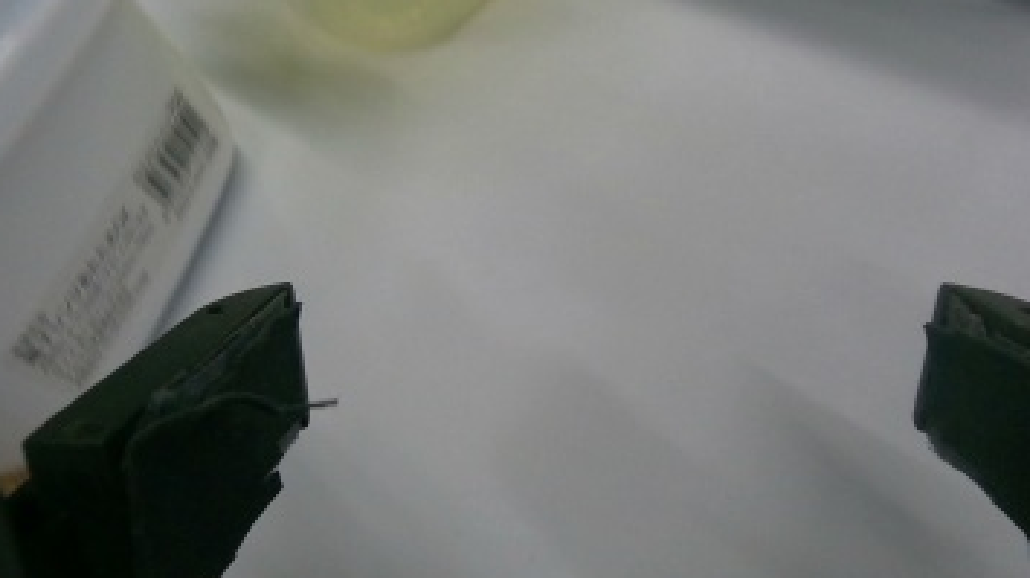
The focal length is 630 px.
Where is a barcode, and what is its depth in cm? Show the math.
Pixel: (166, 175)
Edge pixels: (154, 146), (201, 169)
Apparent size = √((201 − 154)² + (169 − 146)²) = 52 px
Actual size ≈ 1.2 cm
Depth = focal length × actual size / apparent size = 630 × 1.2 / 52 = 14.5 cm
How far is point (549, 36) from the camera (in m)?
0.190
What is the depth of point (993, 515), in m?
0.109
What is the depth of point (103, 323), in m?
0.133
